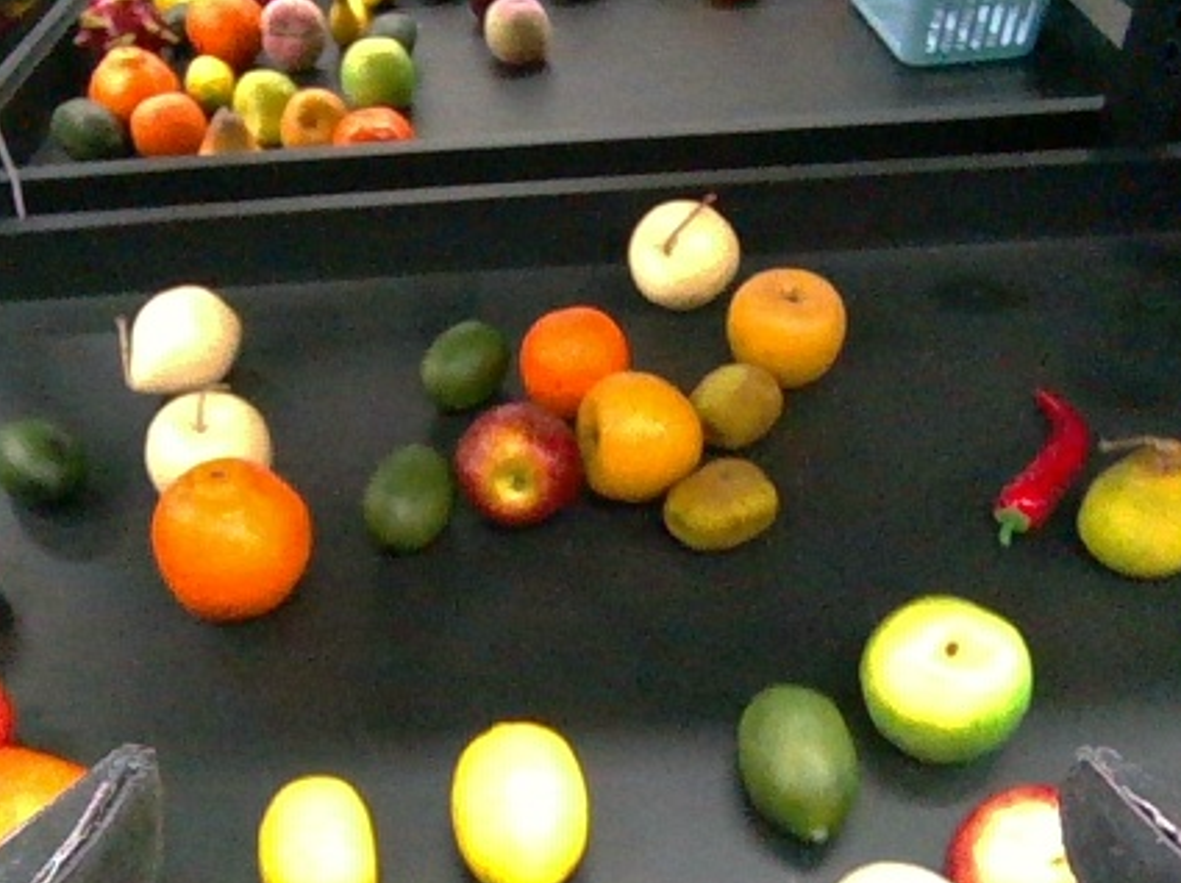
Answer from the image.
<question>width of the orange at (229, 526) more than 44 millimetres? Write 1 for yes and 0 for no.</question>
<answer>1</answer>
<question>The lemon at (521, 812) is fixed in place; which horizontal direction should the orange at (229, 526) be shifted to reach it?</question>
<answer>right</answer>
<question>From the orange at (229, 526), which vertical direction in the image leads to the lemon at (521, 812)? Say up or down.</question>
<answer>down</answer>
